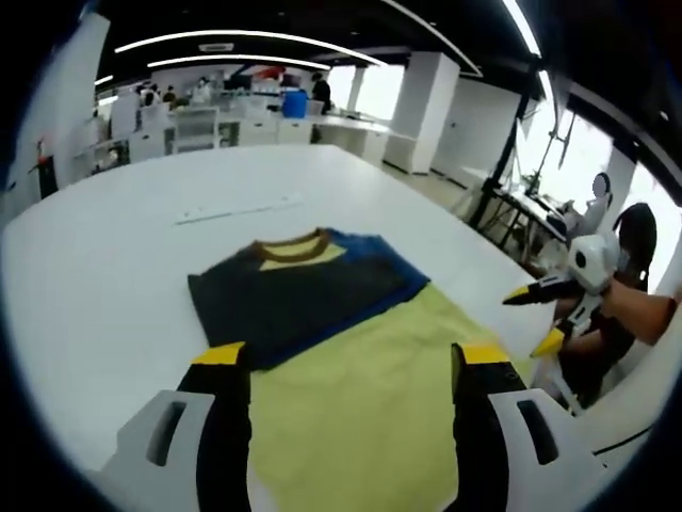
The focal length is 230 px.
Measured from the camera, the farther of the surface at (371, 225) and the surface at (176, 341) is the surface at (371, 225).
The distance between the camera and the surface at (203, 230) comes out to 34.9 centimeters.
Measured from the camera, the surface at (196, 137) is 153.0 centimeters away.
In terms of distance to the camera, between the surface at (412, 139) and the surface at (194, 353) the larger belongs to the surface at (412, 139).
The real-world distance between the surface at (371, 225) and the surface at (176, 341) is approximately 41.9 centimeters.
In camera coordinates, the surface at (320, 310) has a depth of 27.2 centimeters.
